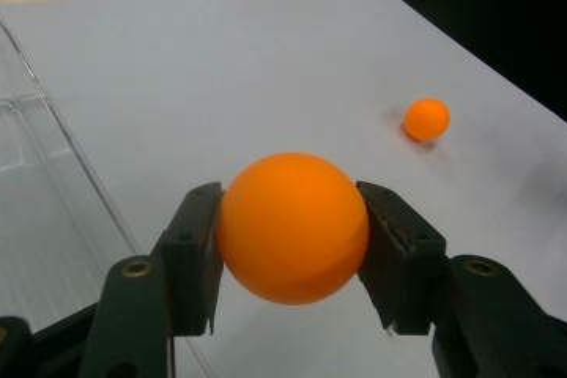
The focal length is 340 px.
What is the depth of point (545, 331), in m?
0.049
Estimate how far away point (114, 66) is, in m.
0.280
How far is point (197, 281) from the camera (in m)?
0.075
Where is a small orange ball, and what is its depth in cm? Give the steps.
Position in the image: (427, 114)
Edges: (412, 105), (441, 134)
Size in pixels = √((441 − 412)² + (134 − 105)²) = 41 px
Physical size ≈ 3.8 cm
Depth = focal length × physical size ÷ size in pixels = 340 × 3.8 ÷ 41 = 31.5 cm
